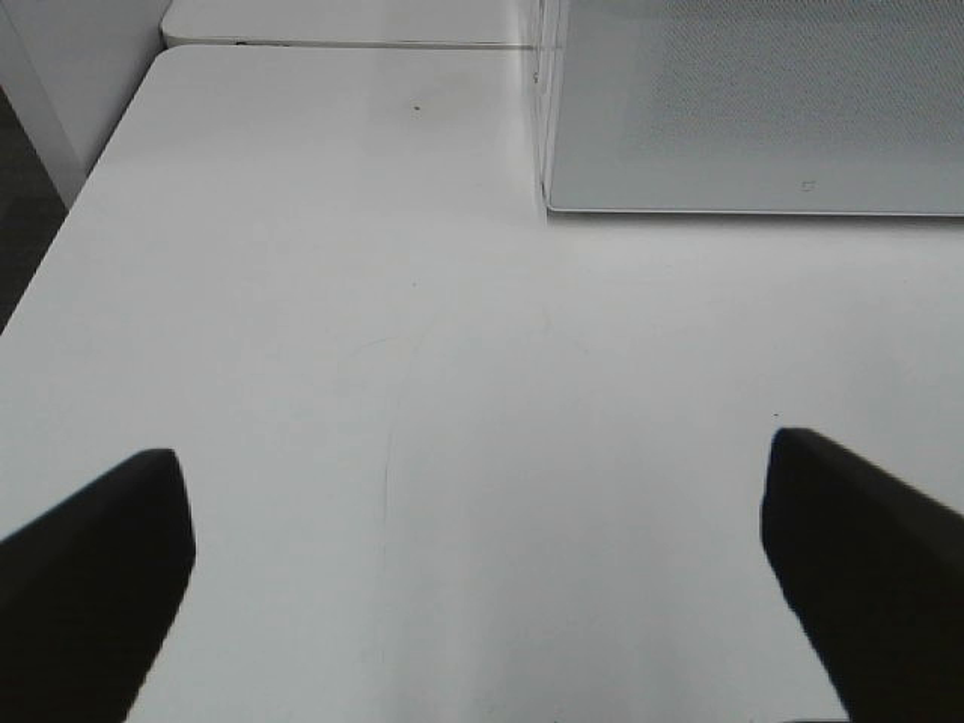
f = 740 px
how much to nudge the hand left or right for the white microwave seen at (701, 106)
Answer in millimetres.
right: 145 mm

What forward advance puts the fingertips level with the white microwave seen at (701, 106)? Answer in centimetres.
38.4 cm

